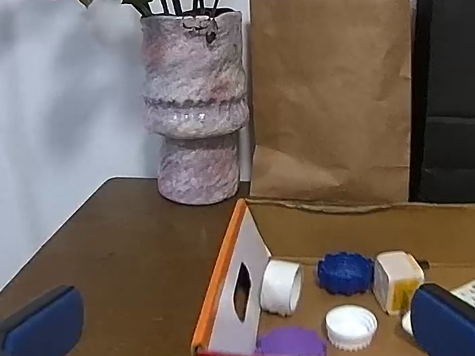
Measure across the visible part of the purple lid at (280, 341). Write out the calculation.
True size ≈ 5.1 cm
Edges: (256, 341), (324, 341)
Apparent size = 324 - 256 = 68 px
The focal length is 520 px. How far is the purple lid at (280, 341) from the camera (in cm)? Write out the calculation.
Depth = focal length · true size / apparent size = 520 · 5.1 / 68 = 39.0 cm
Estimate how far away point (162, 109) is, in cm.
60.5
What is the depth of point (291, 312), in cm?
41.8
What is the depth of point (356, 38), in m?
0.60
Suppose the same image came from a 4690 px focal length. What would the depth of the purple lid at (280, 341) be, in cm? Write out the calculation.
Depth = focal length · true size / apparent size = 4690 · 5.1 / 68 = 351.8 cm
